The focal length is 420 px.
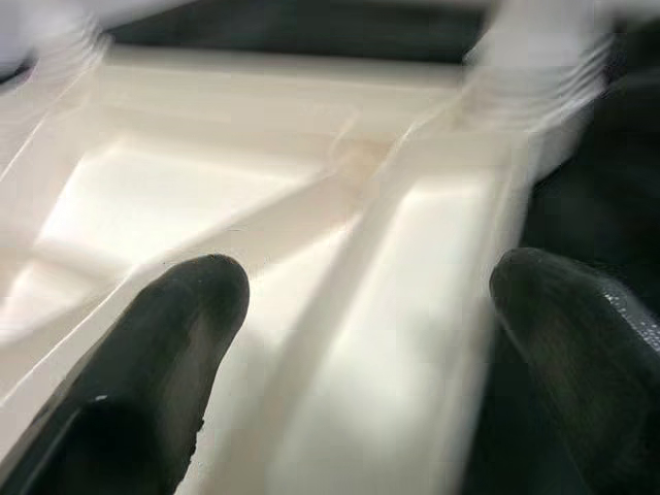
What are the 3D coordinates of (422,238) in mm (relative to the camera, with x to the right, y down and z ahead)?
(36, -3, 175)

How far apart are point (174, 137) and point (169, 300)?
0.210 m

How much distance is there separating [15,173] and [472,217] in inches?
9.76

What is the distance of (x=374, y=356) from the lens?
0.470ft

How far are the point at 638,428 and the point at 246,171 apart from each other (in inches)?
7.73

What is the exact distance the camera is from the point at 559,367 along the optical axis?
76 millimetres

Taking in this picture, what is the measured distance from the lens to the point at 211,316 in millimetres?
79

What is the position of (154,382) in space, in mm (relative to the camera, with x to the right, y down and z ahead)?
(-26, 19, 59)

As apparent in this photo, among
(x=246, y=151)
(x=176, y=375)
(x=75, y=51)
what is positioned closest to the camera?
(x=176, y=375)

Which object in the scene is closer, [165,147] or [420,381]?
[420,381]

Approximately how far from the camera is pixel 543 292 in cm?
8.0

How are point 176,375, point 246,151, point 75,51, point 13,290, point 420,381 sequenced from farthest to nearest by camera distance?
point 75,51 > point 246,151 > point 13,290 > point 420,381 > point 176,375

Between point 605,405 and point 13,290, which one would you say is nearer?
point 605,405

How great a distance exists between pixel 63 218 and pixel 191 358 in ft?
0.668

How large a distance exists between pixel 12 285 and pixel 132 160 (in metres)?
0.100

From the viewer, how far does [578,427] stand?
0.071 meters

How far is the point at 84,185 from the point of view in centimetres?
24.3

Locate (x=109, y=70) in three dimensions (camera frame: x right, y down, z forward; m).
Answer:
(-0.153, -0.119, 0.280)

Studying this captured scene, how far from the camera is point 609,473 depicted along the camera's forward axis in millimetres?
64

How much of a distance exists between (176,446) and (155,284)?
0.095 feet

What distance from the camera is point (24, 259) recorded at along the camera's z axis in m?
0.203

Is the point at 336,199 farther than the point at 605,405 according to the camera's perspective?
Yes

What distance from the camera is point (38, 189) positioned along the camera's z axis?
9.29 inches
